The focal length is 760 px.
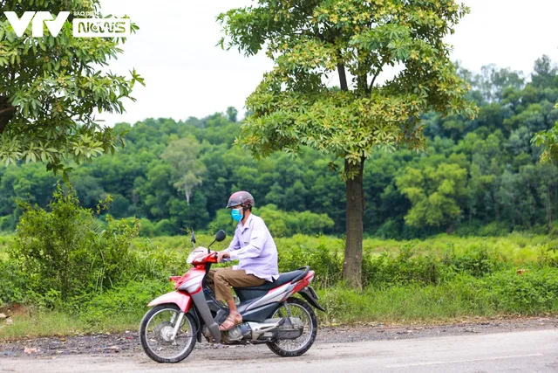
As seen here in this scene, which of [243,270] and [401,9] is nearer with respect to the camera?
[243,270]

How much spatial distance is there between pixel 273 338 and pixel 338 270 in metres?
7.11

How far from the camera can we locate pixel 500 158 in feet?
201

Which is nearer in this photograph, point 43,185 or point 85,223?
point 85,223

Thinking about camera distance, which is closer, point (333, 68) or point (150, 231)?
point (333, 68)

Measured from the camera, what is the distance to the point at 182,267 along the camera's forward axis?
15297mm

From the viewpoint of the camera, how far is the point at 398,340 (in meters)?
11.2

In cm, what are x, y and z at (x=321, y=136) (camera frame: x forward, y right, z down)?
(1392, 77, -91)

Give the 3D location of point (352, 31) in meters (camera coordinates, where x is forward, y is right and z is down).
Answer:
(15.27, 1.48, -3.10)

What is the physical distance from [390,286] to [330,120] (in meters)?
3.95

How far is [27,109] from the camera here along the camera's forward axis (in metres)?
11.0

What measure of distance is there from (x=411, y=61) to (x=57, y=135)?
720 centimetres

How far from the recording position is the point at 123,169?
208 ft

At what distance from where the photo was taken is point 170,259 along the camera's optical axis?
15320 mm

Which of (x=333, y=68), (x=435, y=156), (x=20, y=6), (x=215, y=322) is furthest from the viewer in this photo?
(x=435, y=156)

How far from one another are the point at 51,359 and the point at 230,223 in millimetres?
45305

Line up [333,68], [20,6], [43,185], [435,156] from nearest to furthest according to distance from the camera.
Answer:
[20,6] → [333,68] → [43,185] → [435,156]

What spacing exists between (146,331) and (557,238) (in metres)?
42.0

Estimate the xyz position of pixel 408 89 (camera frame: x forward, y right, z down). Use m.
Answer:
(15.42, 2.62, -1.96)

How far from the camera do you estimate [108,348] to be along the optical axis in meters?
10.3

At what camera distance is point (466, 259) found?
17.2 m

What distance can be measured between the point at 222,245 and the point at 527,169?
42.7m

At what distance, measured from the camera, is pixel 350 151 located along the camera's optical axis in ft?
45.2
